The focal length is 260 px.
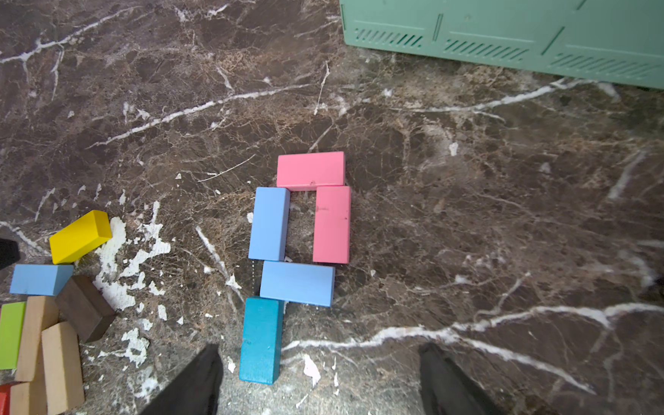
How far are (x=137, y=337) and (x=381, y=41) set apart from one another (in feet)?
1.152

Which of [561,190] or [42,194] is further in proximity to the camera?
[42,194]

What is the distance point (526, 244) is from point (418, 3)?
19.0cm

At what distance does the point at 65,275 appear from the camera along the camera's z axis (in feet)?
0.831

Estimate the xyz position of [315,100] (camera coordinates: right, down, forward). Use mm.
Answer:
(-17, -99, 255)

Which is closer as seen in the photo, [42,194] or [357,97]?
[357,97]

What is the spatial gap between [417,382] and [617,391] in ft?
0.413

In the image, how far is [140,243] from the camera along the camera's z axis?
0.255 metres

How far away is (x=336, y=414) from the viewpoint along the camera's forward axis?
197mm

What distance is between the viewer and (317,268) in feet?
0.678

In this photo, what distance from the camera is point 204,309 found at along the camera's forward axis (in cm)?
23.0

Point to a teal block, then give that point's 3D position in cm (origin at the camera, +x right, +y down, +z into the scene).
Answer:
(261,339), at (-5.8, 10.0, 20.3)

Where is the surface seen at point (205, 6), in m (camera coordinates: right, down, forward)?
(-0.154, -0.226, 0.305)

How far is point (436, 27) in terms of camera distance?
0.215 m

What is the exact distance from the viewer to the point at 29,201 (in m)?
0.290

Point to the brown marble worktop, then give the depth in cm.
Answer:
[468,182], 21.7 cm

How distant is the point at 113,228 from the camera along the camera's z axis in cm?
26.4

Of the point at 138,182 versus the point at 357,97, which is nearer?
the point at 357,97

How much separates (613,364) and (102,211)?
0.464 m
